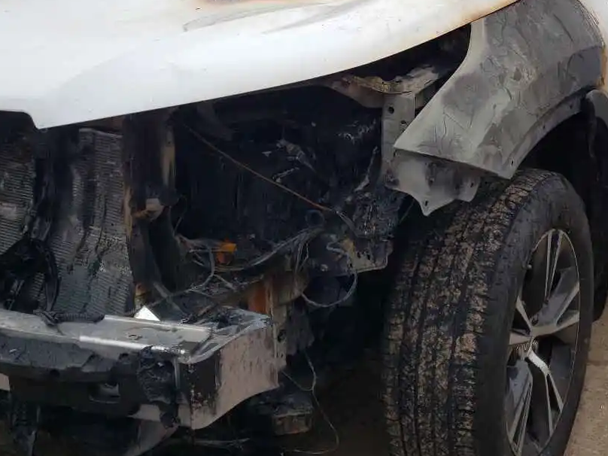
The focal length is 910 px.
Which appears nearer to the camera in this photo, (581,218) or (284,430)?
(284,430)

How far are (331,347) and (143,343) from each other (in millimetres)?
778

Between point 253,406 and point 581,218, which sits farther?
point 581,218

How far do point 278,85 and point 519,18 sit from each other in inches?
32.2

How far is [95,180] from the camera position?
204 cm

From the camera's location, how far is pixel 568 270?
2.50m

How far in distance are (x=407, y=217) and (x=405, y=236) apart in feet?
0.18

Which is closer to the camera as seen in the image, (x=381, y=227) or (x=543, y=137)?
(x=381, y=227)

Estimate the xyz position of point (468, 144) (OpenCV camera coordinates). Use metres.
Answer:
(0.35, -0.18, 1.94)

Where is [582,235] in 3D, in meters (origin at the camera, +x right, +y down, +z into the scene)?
(0.76, 0.02, 2.49)

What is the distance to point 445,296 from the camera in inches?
82.8

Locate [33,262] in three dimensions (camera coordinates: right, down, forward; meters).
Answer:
(-0.61, 0.08, 2.07)

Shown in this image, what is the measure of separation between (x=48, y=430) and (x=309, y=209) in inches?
29.0

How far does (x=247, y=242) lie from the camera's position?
2.02m

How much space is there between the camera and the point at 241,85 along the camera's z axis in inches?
68.3

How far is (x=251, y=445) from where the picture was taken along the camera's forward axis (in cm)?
251

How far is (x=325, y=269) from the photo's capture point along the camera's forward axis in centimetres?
195

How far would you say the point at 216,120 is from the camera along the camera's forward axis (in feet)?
6.65

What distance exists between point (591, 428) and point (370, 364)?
2.31 ft

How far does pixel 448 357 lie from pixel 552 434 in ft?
2.04

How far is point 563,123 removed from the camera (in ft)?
8.26
